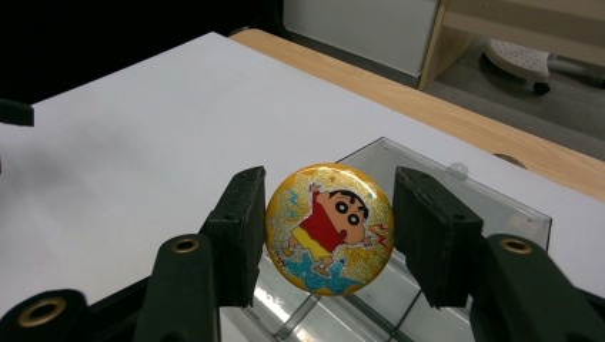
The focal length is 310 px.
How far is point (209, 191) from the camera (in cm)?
32.6
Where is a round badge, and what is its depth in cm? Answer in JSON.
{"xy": [330, 231], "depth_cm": 8.7}
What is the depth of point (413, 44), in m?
1.398
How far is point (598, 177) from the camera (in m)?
0.348
